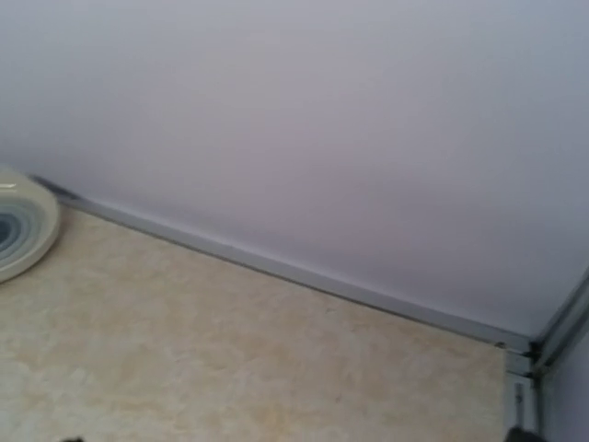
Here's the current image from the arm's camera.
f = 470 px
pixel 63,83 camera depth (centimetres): 52
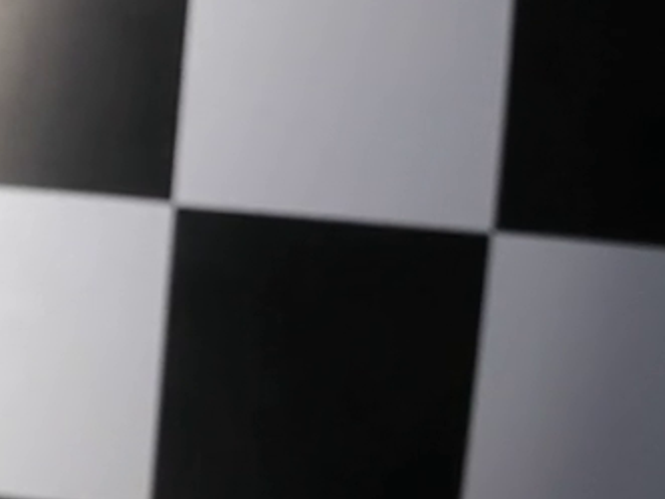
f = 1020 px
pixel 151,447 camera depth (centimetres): 10
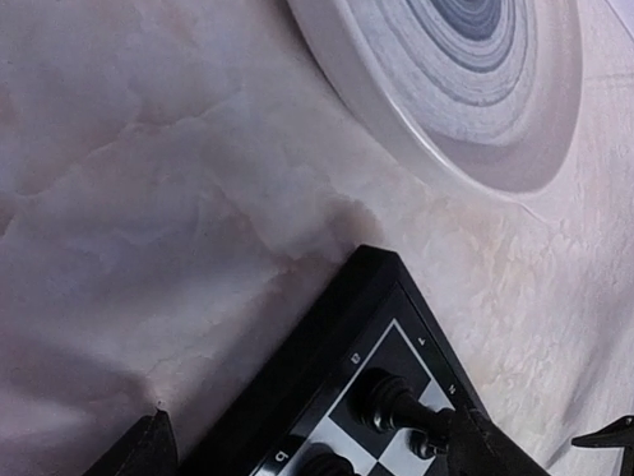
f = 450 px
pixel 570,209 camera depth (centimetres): 25
